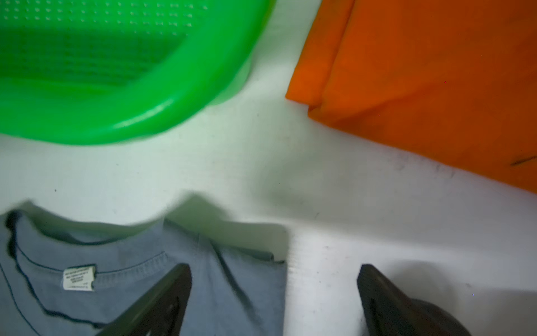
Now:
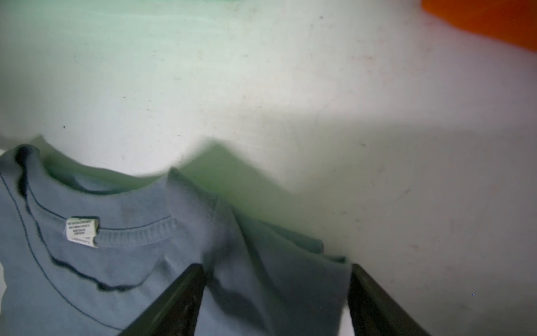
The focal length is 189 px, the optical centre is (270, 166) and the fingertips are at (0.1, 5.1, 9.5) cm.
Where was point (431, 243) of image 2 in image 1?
[335, 243]
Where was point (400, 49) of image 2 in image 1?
[302, 134]
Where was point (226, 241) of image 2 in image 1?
[206, 264]
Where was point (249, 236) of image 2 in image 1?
[223, 258]
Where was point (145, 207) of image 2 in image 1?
[140, 249]
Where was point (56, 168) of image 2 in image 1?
[47, 226]
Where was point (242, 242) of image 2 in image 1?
[219, 263]
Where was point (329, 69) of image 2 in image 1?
[265, 144]
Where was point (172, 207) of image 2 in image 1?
[167, 245]
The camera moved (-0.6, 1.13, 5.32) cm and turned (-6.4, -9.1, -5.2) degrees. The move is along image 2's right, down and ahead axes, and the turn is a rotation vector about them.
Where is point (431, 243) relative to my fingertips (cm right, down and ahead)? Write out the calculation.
In image 1: (335, 243)
Lens distortion: small
With the camera's turn undone = (335, 243) rotated by (6.4, 9.1, 5.2) degrees = (361, 231)
Shift in x = 361 − 431 = -70 px
Pixels from centre = 361 − 270 = 91 px
Depth = (focal length × move right − pixels from centre × move ahead) / shift = (189 × (-0.6) − 91 × 5.32) / (-70) = (-113.4 − 484.12) / (-70) = -597.52 / (-70) = 8.5 cm
Right of the camera ≈ 7.3 cm
Down from the camera ≈ 3.2 cm
From the fingertips = (right, down, depth) − fingertips = (7.3, 3.2, 8.5) − (0.1, 5.1, 9.5) = (7.2, -1.9, -1.0) cm
Between the fingers? no
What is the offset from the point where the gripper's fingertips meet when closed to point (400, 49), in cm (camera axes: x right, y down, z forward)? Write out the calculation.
In image 1: (302, 134)
Lens distortion: small
With the camera's turn undone = (302, 134) rotated by (6.4, 9.1, 5.2) degrees = (339, 115)
Shift in y = 115 − 49 = 66 px
Pixels from centre = 115 − 166 = -51 px
Depth = (focal length × move down − pixels from centre × move ahead) / shift = (189 × 1.13 − (-51) × 5.32) / 66 = (213.57 − (-271.32)) / 66 = 484.89 / 66 = 7.3 cm
Right of the camera ≈ 5.1 cm
Down from the camera ≈ -4.3 cm
From the fingertips = (right, down, depth) − fingertips = (5.1, -4.3, 7.3) − (0.1, 5.1, 9.5) = (5.0, -9.4, -2.2) cm
Between the fingers? no
